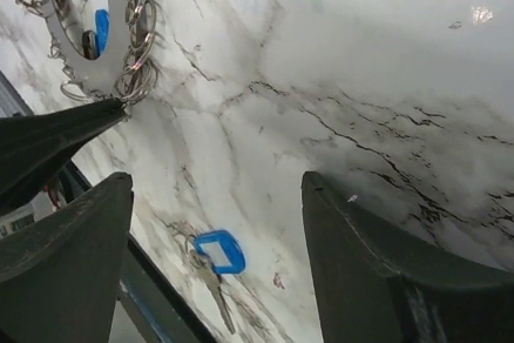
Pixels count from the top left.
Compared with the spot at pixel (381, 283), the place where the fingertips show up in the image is higher.
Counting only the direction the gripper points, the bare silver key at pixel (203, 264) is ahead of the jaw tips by 2.2cm.
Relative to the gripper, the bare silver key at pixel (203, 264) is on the left.
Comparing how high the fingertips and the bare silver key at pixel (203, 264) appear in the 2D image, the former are higher.
